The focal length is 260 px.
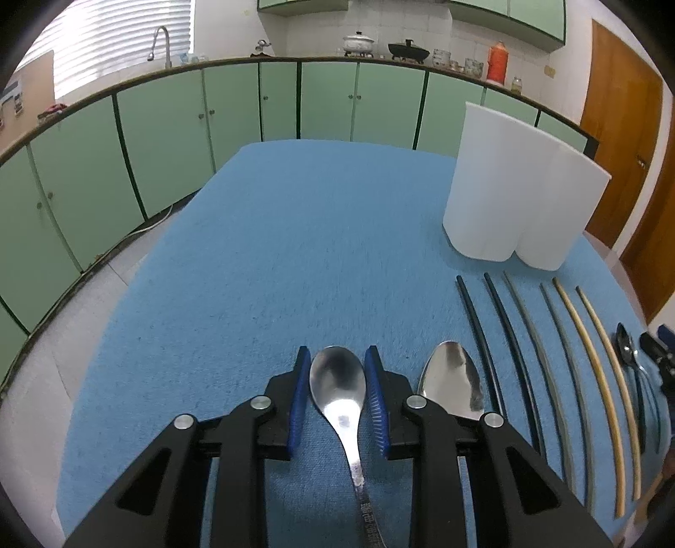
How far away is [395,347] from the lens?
14.0 cm

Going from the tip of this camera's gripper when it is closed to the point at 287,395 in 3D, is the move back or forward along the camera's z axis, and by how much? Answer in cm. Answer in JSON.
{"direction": "back", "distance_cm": 4.6}

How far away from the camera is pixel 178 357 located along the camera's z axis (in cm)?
12.4

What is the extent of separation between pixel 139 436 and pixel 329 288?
0.148 m

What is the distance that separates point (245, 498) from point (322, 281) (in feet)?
0.460

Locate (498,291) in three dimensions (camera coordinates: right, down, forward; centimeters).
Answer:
(12.7, 0.4, 17.6)

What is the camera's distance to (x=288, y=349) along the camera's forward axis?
0.135m

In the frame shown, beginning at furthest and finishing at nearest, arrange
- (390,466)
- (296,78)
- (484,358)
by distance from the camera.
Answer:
(296,78) → (484,358) → (390,466)

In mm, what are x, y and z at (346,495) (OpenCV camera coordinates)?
(4, 91, 86)

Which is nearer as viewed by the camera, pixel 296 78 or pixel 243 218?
pixel 243 218

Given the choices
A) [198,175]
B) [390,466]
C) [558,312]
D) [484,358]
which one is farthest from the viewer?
[198,175]

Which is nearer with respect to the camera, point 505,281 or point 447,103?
point 505,281

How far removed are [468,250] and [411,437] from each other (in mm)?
175

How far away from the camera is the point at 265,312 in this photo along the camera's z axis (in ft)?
0.496

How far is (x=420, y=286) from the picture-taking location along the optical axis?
0.569 feet

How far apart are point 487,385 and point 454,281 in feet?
0.271

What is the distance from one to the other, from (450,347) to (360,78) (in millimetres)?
1862

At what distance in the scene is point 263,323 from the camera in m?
0.145

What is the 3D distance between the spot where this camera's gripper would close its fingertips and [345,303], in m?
0.039

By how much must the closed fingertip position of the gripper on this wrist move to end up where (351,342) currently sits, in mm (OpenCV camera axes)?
(8, -4, 11)

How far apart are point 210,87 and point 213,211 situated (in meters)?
1.314

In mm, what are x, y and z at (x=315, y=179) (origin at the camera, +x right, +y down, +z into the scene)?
(-25, -124, 279)

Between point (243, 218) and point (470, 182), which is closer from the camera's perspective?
point (470, 182)

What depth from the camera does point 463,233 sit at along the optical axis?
19.4 cm

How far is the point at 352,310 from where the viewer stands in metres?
0.156

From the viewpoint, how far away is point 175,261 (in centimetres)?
17.6

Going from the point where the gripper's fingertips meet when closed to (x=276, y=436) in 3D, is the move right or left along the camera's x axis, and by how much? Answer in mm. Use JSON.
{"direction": "left", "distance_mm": 18}
